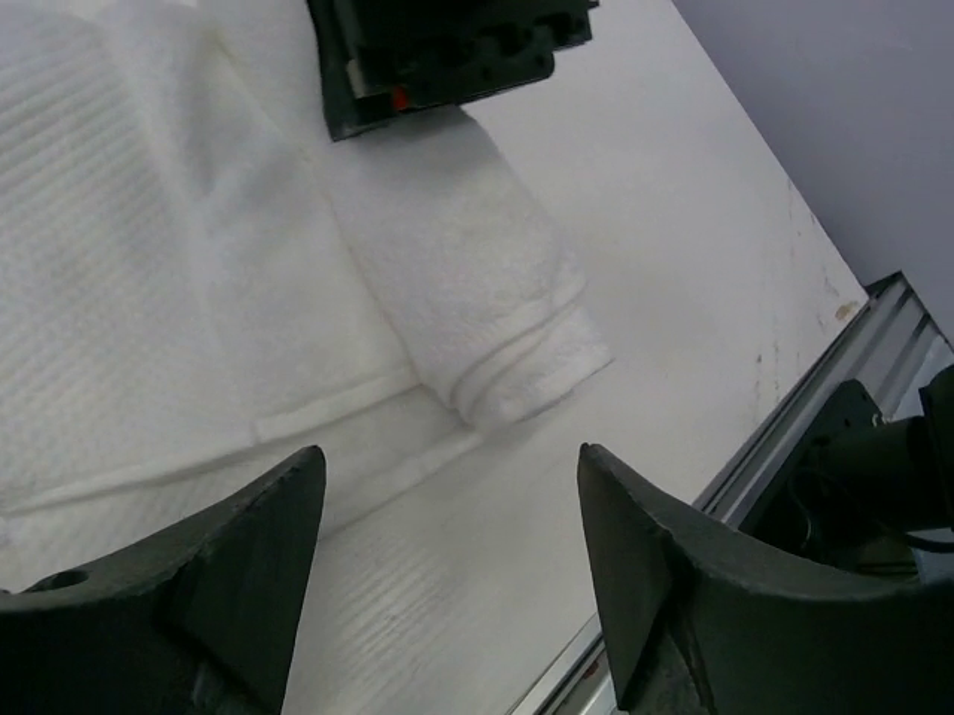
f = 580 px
Report the distance the white towel at (194, 321) lies ahead of the fingertips along the gripper's heading. I need it in centimeters. Just the number.
Answer:
7.8
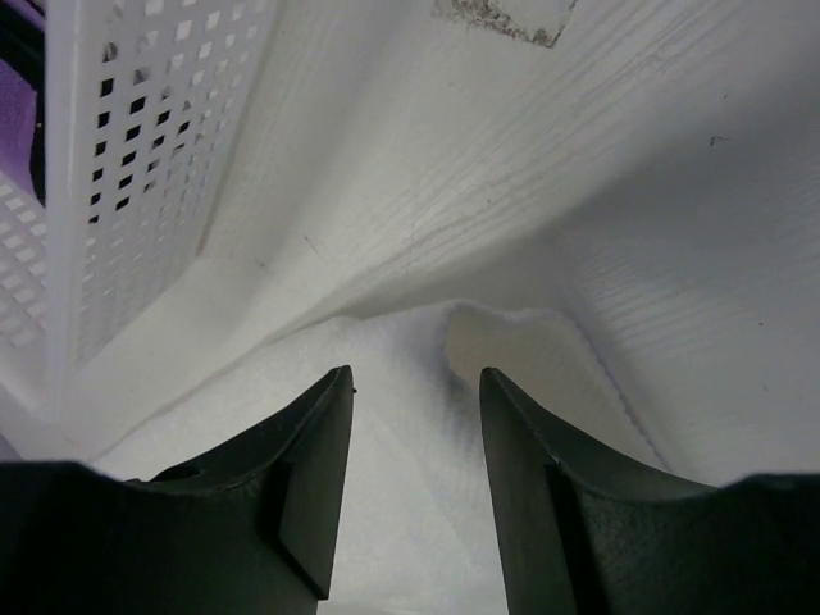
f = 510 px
Report the distance the white basket at (149, 76) lies ahead of the fingertips along the gripper's heading. I need it in centimeters. Just the number.
Answer:
5.4
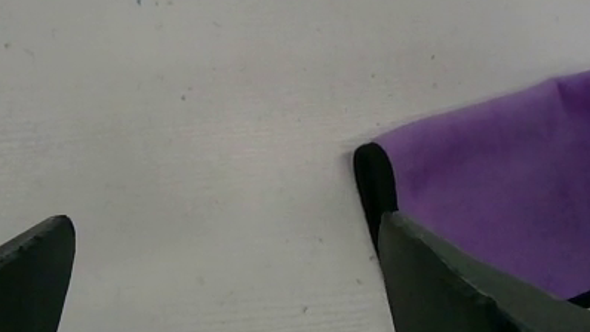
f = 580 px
Report the distance the small purple towel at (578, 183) lies ahead of the fingertips along the gripper's heading. I need it in centimeters. Just the number.
Answer:
13.6
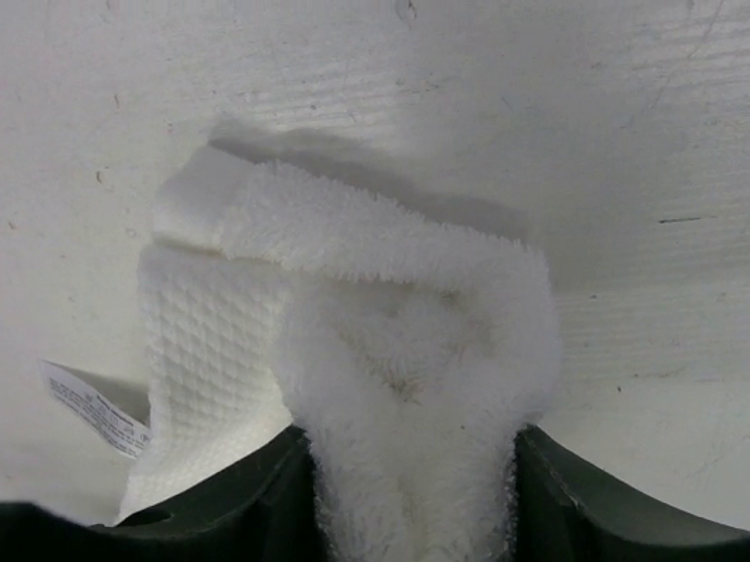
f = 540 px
Report the distance the white towel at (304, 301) lies ahead of the fingertips along the gripper's heading. I need it in centimeters. Just the number.
Answer:
0.5
